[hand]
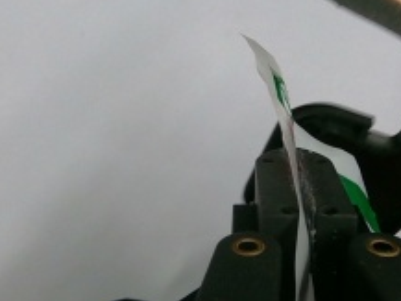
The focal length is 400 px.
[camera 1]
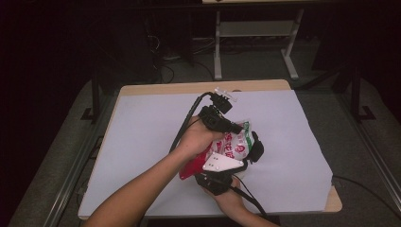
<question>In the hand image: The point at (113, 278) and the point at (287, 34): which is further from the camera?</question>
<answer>point at (287, 34)</answer>
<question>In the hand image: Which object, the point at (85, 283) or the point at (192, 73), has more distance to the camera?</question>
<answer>point at (192, 73)</answer>
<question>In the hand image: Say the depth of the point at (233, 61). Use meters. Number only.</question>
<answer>0.341</answer>
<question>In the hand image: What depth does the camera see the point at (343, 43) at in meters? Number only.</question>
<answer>0.369</answer>
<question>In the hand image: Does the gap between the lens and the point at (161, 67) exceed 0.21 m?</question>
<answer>Yes</answer>
